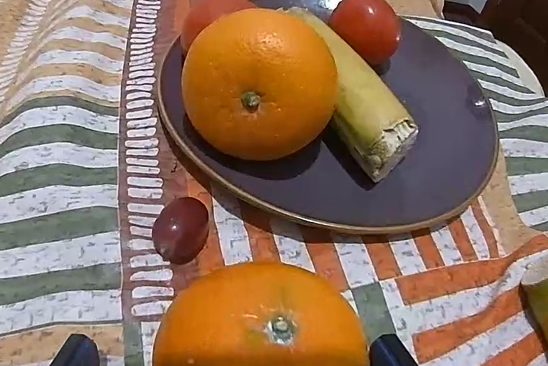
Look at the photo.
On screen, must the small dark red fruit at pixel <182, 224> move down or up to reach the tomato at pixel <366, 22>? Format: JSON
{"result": "up"}
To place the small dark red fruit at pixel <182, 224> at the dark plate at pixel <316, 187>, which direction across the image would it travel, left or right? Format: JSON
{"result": "right"}
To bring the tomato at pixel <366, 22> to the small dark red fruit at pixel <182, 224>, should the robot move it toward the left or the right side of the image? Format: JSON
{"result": "left"}
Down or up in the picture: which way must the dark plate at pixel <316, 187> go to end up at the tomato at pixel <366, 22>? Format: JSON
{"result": "up"}
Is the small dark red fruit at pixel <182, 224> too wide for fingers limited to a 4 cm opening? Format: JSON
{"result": false}
